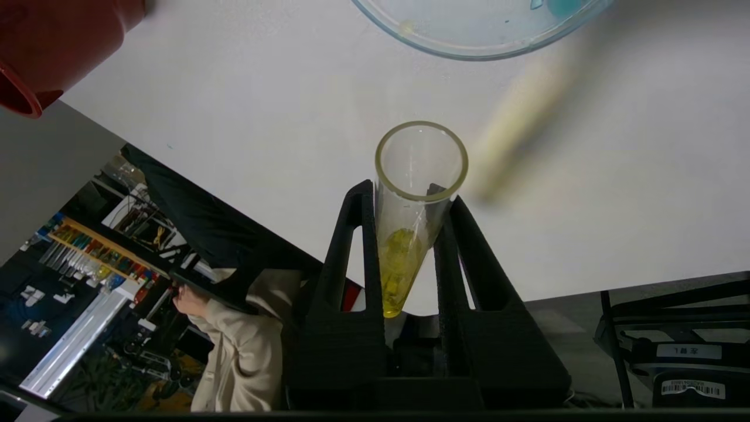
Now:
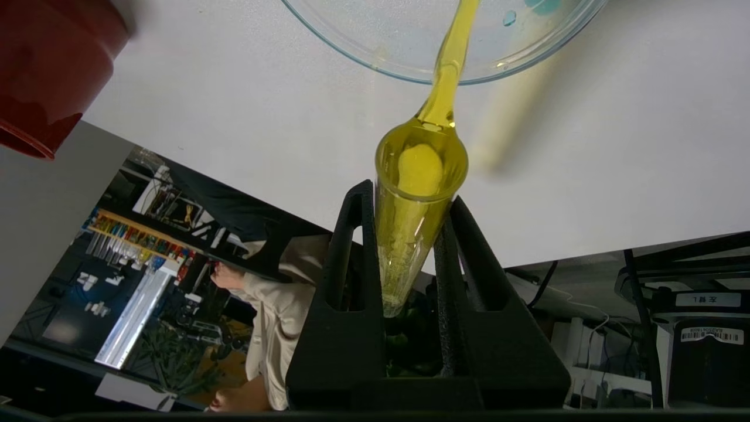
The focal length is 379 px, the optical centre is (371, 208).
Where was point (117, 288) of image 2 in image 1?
[64, 306]
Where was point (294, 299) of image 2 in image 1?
[257, 332]
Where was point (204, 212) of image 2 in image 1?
[176, 234]
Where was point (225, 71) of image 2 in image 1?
[236, 61]
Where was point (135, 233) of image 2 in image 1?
[97, 247]
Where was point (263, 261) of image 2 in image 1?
[230, 289]
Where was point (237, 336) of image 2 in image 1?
[186, 373]
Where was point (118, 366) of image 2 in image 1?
[45, 395]
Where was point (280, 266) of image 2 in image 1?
[247, 297]
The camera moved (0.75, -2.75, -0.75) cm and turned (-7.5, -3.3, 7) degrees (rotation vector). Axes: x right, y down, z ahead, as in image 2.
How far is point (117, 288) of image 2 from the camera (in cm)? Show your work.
Same point in image 1: (64, 306)
Lens distortion: small
Without the rotation = (64, 306) rotated by (7.5, 3.3, -7) degrees = (117, 284)
Shift in y = 284 - 288 = -4 px, too small to triangulate
Depth ≈ 313.8 cm
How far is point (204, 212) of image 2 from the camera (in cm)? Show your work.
Same point in image 1: (176, 234)
Lens distortion: small
Without the rotation = (176, 234) rotated by (7.5, 3.3, -7) degrees = (205, 206)
Shift in y = 206 - 212 = -6 px, too small to triangulate
Depth ≈ 250.9 cm
